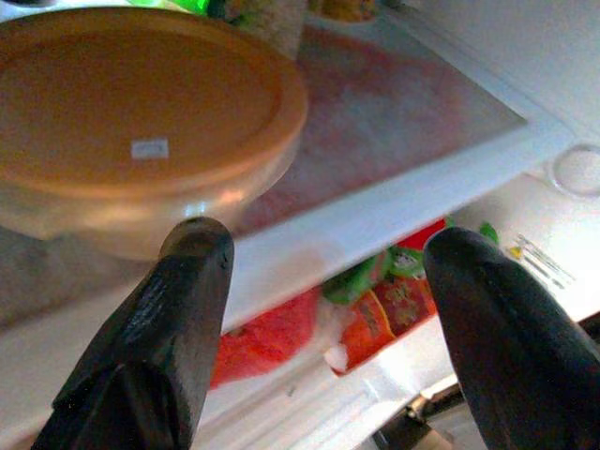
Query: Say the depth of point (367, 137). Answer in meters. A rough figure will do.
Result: 0.24 metres.
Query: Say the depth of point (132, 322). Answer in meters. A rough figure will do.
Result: 0.06 metres.
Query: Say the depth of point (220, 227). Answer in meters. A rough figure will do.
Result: 0.10 metres.
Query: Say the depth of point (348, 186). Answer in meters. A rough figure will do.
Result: 0.20 metres.
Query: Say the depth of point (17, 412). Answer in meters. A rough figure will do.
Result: 0.11 metres.
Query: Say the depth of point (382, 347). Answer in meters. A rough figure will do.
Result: 0.39 metres.
